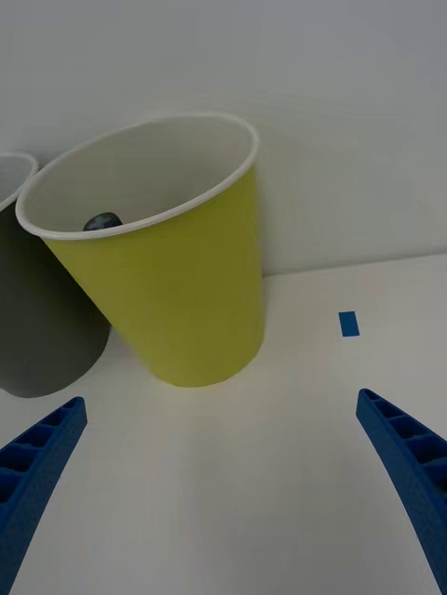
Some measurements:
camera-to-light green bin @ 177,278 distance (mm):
281
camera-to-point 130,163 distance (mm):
389
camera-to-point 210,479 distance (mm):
337
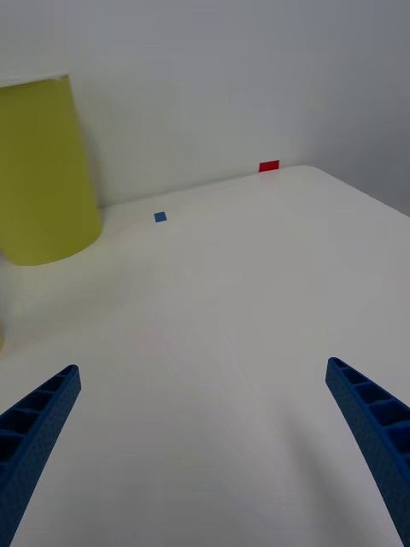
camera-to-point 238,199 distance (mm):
602
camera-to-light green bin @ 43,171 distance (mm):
428
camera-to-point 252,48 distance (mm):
562
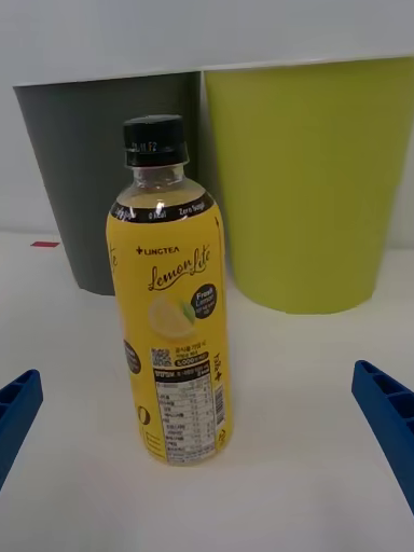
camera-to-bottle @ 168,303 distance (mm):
215
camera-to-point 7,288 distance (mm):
514
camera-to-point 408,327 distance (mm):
396
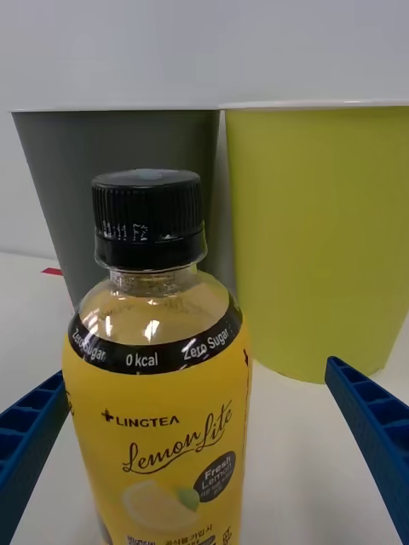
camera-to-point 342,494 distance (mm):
215
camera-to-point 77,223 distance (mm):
304
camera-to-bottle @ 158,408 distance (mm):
86
